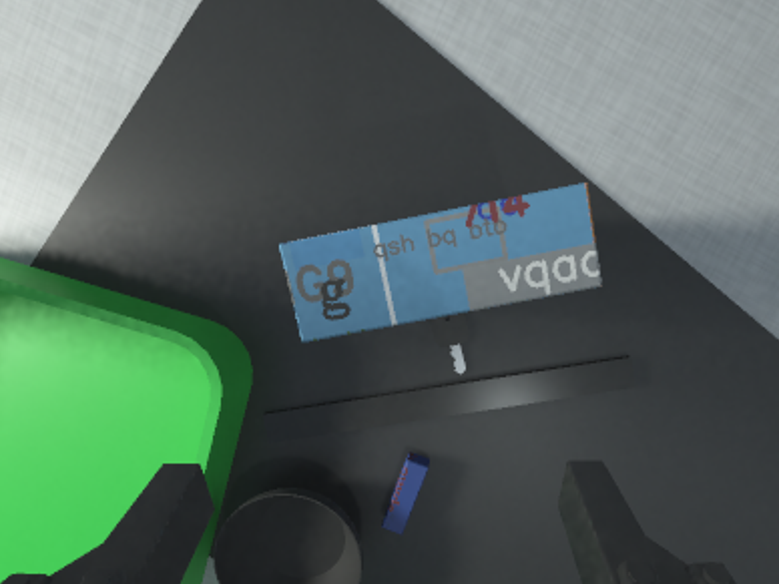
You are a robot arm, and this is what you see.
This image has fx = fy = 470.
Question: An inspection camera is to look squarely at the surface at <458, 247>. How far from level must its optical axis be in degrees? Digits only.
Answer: 90

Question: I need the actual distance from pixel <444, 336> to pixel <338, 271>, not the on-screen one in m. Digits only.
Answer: 0.172

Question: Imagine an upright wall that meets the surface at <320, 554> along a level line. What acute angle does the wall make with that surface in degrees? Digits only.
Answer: 90

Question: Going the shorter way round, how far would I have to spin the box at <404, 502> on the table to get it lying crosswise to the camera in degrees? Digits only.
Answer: 70

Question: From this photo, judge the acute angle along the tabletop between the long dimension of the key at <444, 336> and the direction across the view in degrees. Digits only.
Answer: 75

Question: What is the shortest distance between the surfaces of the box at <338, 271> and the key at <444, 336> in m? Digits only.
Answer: 0.016

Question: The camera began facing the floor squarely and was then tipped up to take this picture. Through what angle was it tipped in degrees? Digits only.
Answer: 8

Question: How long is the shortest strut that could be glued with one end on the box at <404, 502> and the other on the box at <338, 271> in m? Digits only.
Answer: 0.112

